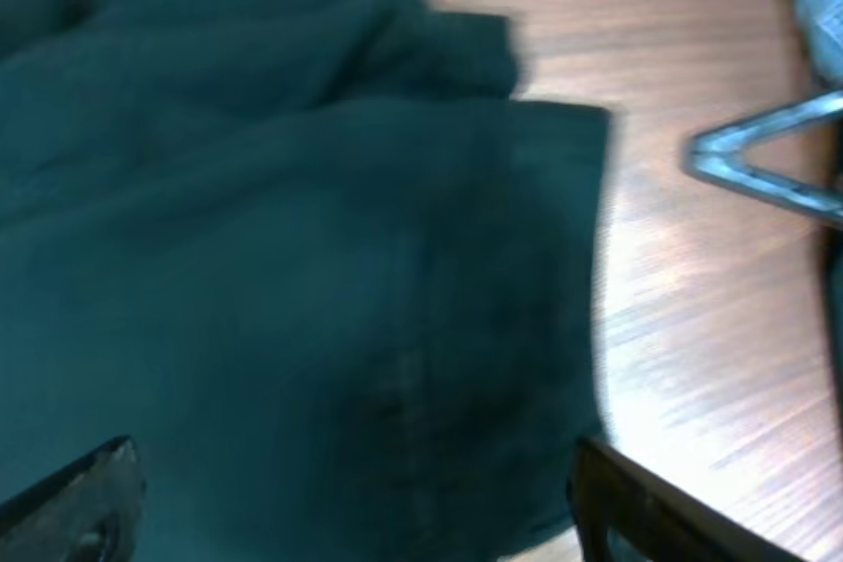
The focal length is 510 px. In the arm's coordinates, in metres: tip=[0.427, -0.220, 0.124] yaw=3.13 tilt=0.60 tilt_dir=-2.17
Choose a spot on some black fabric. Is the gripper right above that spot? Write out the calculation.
Black fabric: at (228, 213)
Spot straight below the gripper: (248, 367)
Gap right in the image ≈ -0.010 m
Gap up in the image ≈ 0.066 m
Image right, in the arm's axes = (cos(yaw), sin(yaw)) = (cos(3.13), sin(3.13)) = (-1.000, 0.012)
Image up, in the arm's axes = (-sin(yaw), cos(yaw)) = (-0.012, -1.000)
Move = gap right × image right + gap up × image up = -0.010 × (-1.000, 0.012) + 0.066 × (-0.012, -1.000) = (0.009, -0.066) m
Goal = tip + move = (0.427, -0.220) + (0.009, -0.066) = (0.436, -0.286) m
Distance to move = √(0.009² + (-0.066)²) = 0.067 m
Lined up (within 0.02 m)? 0.067 ≥ 0.02, so no
